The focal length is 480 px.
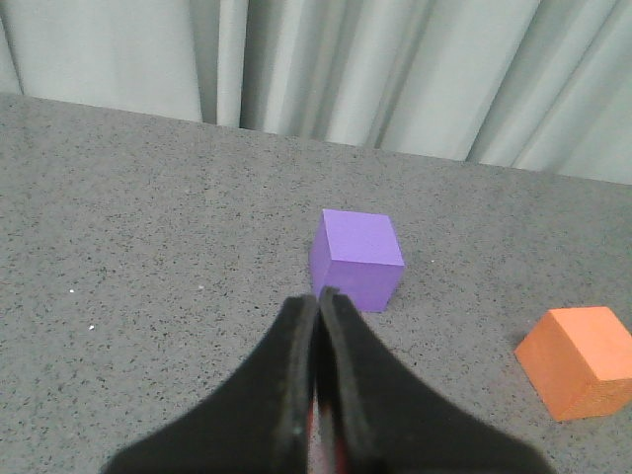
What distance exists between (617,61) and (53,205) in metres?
0.64

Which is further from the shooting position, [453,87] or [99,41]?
[453,87]

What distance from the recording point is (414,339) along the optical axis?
0.41 metres

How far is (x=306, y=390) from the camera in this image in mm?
82

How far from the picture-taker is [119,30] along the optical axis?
515mm

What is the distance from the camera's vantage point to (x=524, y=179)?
65.2cm

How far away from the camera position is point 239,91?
1.910 ft

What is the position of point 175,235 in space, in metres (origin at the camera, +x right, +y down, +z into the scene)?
(-0.127, 0.018, 0.436)

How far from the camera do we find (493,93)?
0.59m

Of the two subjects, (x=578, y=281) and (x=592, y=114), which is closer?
(x=578, y=281)

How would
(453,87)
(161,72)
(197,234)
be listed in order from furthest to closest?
(453,87), (161,72), (197,234)

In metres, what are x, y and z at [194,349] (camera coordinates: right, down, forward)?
(-0.090, 0.098, 0.354)

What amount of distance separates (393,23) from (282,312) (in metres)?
0.49

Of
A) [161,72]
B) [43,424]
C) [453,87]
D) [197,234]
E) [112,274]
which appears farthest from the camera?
[453,87]

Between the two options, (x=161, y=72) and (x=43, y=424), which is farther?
(x=161, y=72)

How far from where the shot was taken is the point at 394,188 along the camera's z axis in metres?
0.57

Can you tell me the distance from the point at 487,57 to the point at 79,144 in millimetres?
460

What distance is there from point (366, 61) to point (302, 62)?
7.6 centimetres

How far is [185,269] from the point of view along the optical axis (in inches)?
16.12

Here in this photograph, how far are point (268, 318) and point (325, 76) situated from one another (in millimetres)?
343

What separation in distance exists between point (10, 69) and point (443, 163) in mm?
521

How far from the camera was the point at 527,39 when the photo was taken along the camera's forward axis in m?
0.58

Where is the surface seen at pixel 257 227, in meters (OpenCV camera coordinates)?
(-0.058, 0.012, 0.467)
